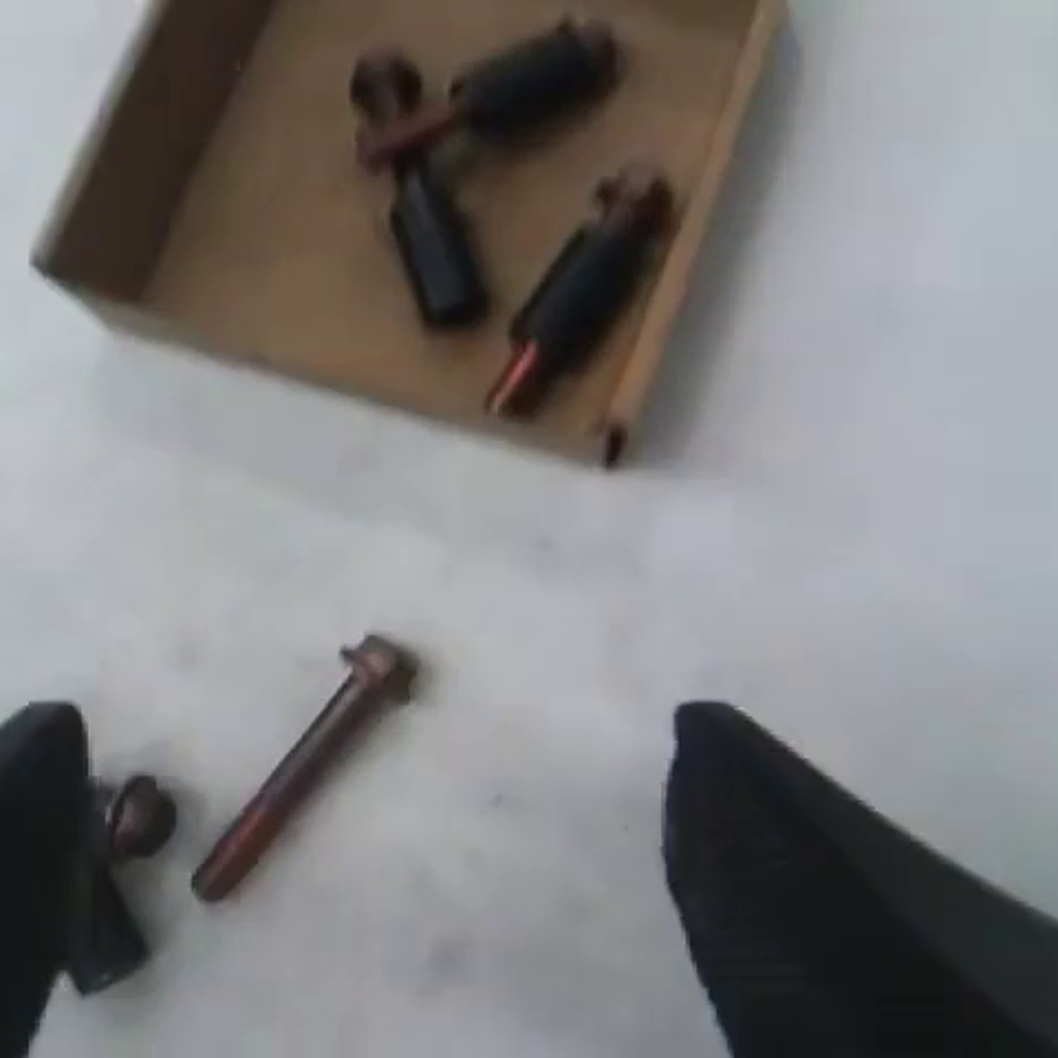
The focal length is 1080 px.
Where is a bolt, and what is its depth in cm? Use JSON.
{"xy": [378, 682], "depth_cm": 24.7}
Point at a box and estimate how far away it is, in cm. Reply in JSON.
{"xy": [217, 225], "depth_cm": 30.9}
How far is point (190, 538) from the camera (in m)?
0.283
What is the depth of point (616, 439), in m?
0.241
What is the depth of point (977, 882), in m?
0.083
